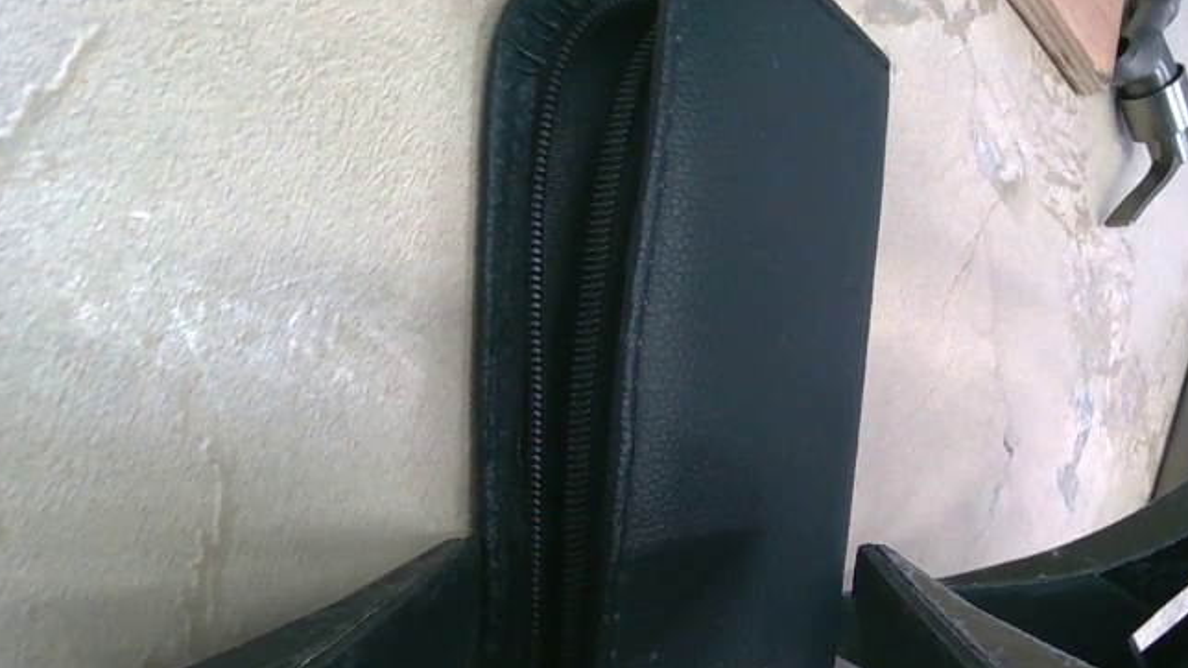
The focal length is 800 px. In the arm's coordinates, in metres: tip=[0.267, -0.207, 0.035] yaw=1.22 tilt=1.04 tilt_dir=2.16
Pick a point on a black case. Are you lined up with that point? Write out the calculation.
Black case: pixel (690, 104)
Spot straight below the gripper: (659, 558)
Gap right in the image ~ 0.007 m
Gap up in the image ~ 0.085 m
Image right, in the arm's axes = (cos(yaw), sin(yaw)) = (cos(1.22), sin(1.22)) = (0.344, 0.939)
Image up, in the arm's axes = (-sin(yaw), cos(yaw)) = (-0.939, 0.344)
Move = gap right * image right + gap up * image up = 0.007 * (0.344, 0.939) + 0.085 * (-0.939, 0.344) = (-0.077, 0.036) m
Goal = tip + move = (0.267, -0.207) + (-0.077, 0.036) = (0.190, -0.171) m
Length of the move = sqrt((-0.077)**2 + 0.036**2) = 0.085 m
Lined up (within 0.02 m)? 0.085 >= 0.02, so no
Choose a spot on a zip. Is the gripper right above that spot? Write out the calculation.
Zip: pixel (559, 458)
Spot straight below the gripper: (659, 558)
Gap right in the image ~ -0.009 m
Gap up in the image ~ 0.018 m
Image right, in the arm's axes = (cos(yaw), sin(yaw)) = (cos(1.22), sin(1.22)) = (0.344, 0.939)
Image up, in the arm's axes = (-sin(yaw), cos(yaw)) = (-0.939, 0.344)
Move = gap right * image right + gap up * image up = -0.009 * (0.344, 0.939) + 0.018 * (-0.939, 0.344) = (-0.020, -0.002) m
Goal = tip + move = (0.267, -0.207) + (-0.020, -0.002) = (0.247, -0.209) m
Length of the move = sqrt((-0.020)**2 + (-0.002)**2) = 0.02010 m
Lined up (within 0.02 m)? 0.02010 >= 0.02, so no
